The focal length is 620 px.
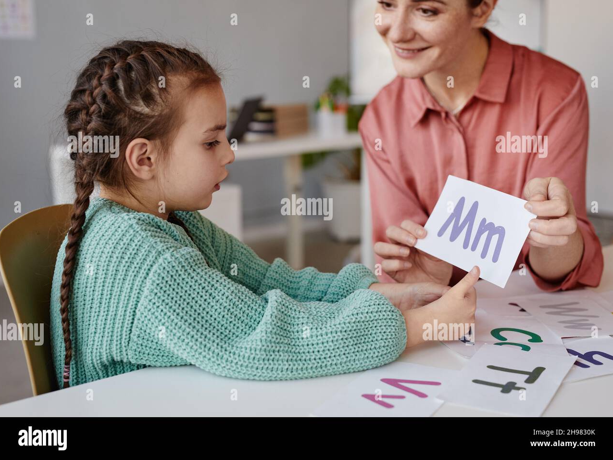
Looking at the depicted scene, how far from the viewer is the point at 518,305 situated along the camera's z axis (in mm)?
1119

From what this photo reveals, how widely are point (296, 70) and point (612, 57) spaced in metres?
2.86

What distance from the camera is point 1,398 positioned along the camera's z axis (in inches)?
85.8

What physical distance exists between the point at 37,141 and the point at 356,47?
201 centimetres

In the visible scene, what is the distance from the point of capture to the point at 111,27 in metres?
3.49

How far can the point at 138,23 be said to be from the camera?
11.7 ft

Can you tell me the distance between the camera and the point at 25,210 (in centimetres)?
340

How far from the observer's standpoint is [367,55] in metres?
3.93

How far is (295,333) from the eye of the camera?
2.77 feet

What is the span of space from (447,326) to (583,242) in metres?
0.47

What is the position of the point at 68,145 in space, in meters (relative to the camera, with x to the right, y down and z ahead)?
(-0.39, -0.14, 1.02)

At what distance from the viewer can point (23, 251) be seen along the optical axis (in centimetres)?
100

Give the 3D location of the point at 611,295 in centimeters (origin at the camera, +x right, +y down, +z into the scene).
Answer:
(58, 12, 118)

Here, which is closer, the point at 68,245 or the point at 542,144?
the point at 68,245

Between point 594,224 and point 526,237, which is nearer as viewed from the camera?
point 526,237

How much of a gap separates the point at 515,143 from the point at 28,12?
287cm

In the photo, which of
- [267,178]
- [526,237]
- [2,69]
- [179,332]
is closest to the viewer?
[179,332]

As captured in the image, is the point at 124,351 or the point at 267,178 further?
the point at 267,178

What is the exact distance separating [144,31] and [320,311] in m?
2.95

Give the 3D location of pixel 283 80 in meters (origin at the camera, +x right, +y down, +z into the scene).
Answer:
(-0.16, -1.05, 4.34)

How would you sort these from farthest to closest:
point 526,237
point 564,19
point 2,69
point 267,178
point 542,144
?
point 267,178 → point 2,69 → point 564,19 → point 542,144 → point 526,237

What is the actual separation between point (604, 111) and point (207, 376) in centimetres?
155

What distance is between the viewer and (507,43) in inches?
57.1
